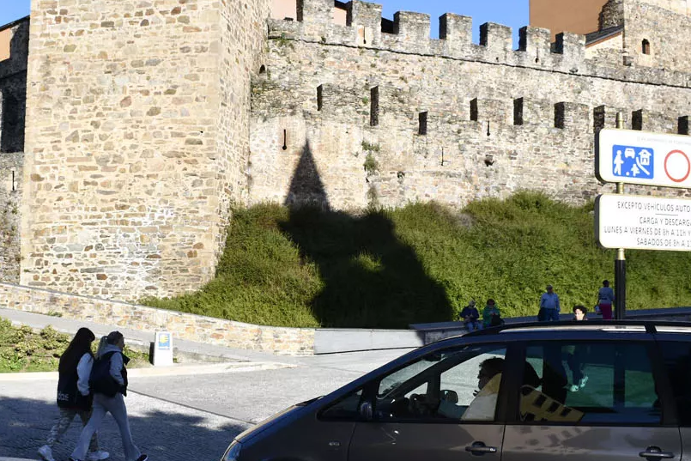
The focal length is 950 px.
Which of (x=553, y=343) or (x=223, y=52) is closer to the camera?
(x=553, y=343)

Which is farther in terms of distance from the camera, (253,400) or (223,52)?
(223,52)

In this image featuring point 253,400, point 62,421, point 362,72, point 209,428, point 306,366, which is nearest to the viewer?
point 62,421

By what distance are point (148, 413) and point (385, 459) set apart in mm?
7323

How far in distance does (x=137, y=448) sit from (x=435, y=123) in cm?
2192

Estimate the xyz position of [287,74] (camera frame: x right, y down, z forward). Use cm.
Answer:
(-173, -456, 2803)

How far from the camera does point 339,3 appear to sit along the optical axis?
34914 millimetres

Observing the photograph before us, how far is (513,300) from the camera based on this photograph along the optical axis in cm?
2555

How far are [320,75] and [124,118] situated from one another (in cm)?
715

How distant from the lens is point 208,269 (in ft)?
77.3

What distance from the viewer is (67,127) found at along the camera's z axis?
24192mm

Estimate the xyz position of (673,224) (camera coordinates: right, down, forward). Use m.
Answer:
(3.72, -0.06, 11.28)

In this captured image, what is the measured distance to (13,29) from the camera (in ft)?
120

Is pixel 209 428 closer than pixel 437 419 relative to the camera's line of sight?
No

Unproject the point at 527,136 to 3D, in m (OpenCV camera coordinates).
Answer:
(6.00, -3.09, 32.53)

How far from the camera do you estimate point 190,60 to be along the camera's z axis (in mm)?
23667

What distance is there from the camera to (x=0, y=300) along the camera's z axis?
21905mm

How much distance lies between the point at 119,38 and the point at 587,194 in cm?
1733

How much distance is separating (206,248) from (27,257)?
4.88 metres

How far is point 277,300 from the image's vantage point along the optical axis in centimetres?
2283

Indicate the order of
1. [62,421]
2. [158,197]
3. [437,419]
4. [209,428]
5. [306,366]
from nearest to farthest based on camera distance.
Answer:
[437,419] < [62,421] < [209,428] < [306,366] < [158,197]

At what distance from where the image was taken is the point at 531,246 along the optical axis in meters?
28.3

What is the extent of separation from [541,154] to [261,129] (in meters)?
10.5
